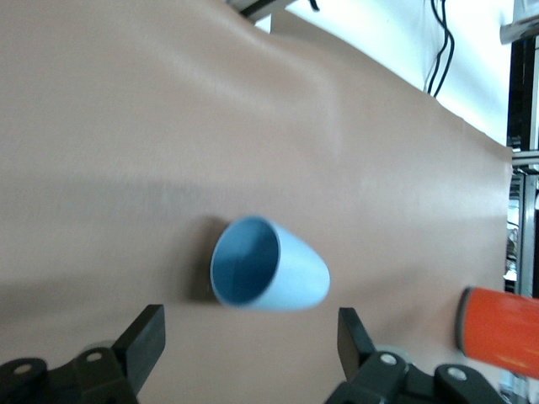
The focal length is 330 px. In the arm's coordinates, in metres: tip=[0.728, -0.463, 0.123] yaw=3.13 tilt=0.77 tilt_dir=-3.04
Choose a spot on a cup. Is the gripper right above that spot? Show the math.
Cup: at (263, 269)
Spot straight below the gripper: (145, 285)
Gap right in the picture: about 0.112 m
Gap up in the picture: about -0.003 m
Picture right, in the arm's axes = (cos(yaw), sin(yaw)) = (cos(3.13), sin(3.13)) = (-1.000, 0.012)
Picture up, in the arm's axes = (-sin(yaw), cos(yaw)) = (-0.012, -1.000)
Move = gap right * picture right + gap up * picture up = 0.112 * (-1.000, 0.012) + (-0.003) * (-0.012, -1.000) = (-0.112, 0.004) m
New position = tip + move = (0.728, -0.463) + (-0.112, 0.004) = (0.616, -0.459) m
Distance to move = sqrt((-0.112)^2 + 0.004^2) = 0.112 m
Lined up (within 0.02 m)? 0.112 >= 0.02, so no
